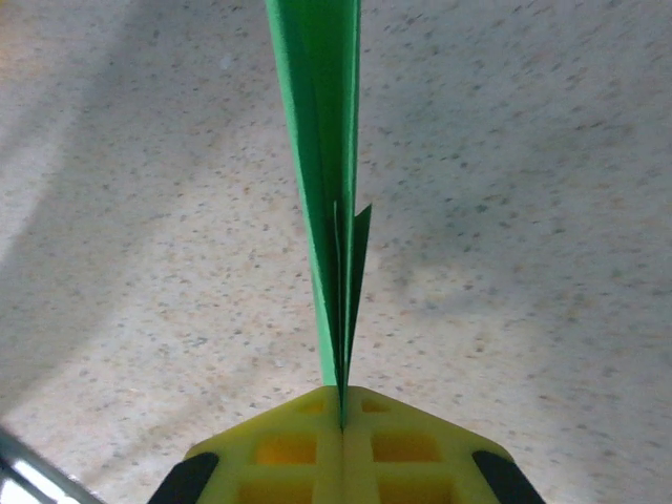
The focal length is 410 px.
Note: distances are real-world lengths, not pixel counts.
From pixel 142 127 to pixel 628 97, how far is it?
10.35 inches

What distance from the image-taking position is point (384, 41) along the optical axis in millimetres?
202

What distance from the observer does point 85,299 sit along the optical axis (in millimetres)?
275

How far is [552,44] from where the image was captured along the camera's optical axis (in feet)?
0.565

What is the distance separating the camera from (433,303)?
0.186 meters

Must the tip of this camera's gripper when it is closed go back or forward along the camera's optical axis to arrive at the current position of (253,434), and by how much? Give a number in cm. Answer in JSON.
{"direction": "back", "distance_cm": 2.3}

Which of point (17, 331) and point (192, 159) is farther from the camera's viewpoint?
point (17, 331)

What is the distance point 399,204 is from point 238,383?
12.9 cm

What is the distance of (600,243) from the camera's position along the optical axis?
0.530ft

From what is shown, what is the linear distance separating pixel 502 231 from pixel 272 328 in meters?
0.123

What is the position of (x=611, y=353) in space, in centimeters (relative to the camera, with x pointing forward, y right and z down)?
(15.8, 10.6, 3.8)

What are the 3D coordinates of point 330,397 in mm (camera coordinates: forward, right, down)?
(84, -1, 29)

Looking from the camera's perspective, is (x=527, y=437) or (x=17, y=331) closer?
(x=527, y=437)

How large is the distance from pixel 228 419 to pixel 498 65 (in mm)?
222

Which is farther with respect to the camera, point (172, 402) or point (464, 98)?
point (172, 402)

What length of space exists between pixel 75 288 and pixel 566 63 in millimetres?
314

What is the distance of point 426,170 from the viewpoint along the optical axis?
0.624ft

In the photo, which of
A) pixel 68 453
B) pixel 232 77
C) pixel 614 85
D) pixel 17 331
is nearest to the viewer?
pixel 614 85

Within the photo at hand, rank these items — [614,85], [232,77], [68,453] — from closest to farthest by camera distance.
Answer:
[614,85] < [232,77] < [68,453]

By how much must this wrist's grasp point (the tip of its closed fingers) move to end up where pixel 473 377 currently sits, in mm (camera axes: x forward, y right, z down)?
(84, 57, 18)

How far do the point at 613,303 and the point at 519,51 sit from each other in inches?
4.44

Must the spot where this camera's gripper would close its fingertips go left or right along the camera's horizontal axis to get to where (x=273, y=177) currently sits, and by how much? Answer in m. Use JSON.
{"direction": "left", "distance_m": 0.036}

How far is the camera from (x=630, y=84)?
160 mm

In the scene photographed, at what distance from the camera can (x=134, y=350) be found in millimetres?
255

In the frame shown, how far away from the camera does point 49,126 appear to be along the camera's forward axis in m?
0.302

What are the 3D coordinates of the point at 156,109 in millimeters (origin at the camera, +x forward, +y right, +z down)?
(260, -115, -93)

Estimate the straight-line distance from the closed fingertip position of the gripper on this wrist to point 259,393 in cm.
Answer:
13.7
